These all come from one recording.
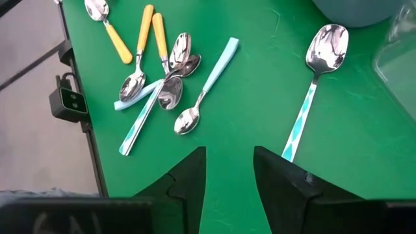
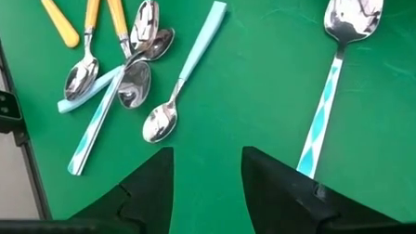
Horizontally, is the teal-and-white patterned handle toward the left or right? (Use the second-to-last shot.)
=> left
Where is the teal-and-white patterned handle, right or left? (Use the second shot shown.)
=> left
